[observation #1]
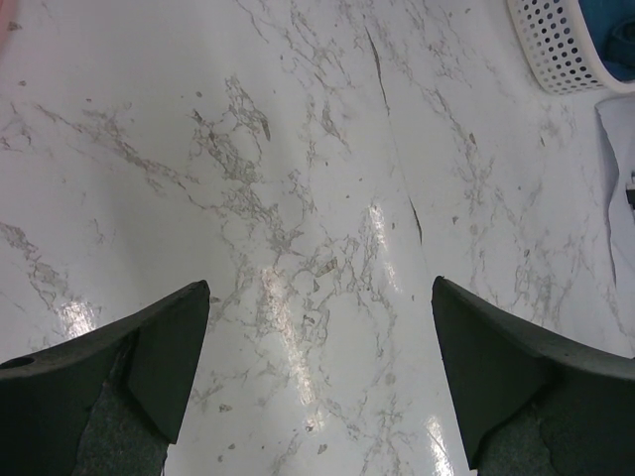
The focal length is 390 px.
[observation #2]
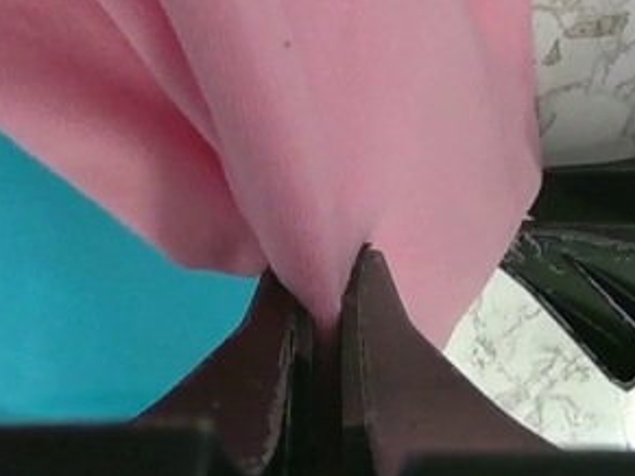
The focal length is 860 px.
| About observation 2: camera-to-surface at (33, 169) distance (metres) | 0.256 |
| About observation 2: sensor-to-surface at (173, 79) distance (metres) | 0.137 |
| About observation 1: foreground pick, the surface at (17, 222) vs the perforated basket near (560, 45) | surface at (17, 222) |
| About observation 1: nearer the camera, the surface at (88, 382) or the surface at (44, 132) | surface at (88, 382) |
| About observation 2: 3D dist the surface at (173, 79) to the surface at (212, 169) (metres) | 0.022 |
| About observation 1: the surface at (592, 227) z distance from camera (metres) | 0.554 |
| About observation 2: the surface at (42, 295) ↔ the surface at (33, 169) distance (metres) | 0.045 |
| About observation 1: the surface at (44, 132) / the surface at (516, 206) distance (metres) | 0.486 |
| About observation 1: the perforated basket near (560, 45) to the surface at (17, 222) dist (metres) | 0.571 |
